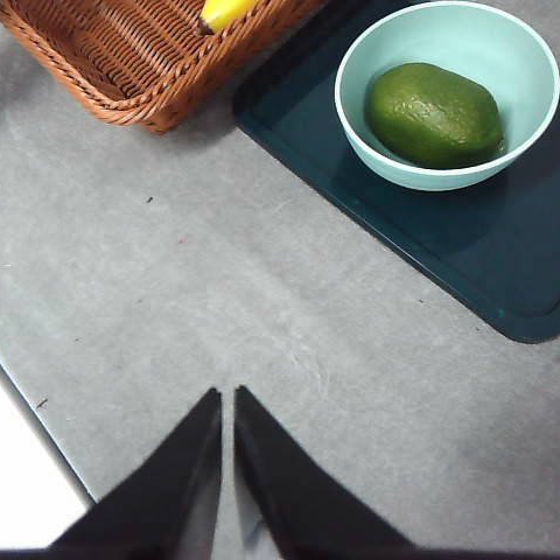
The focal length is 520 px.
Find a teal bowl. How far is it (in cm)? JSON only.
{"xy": [530, 110], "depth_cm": 30.4}
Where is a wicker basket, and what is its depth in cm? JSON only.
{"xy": [134, 58], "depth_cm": 42.4}
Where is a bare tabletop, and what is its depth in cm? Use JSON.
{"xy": [191, 305], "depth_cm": 34.7}
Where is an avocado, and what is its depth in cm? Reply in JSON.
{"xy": [433, 116], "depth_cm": 30.3}
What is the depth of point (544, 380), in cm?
29.0
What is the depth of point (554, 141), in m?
0.33
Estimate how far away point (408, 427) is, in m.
0.30
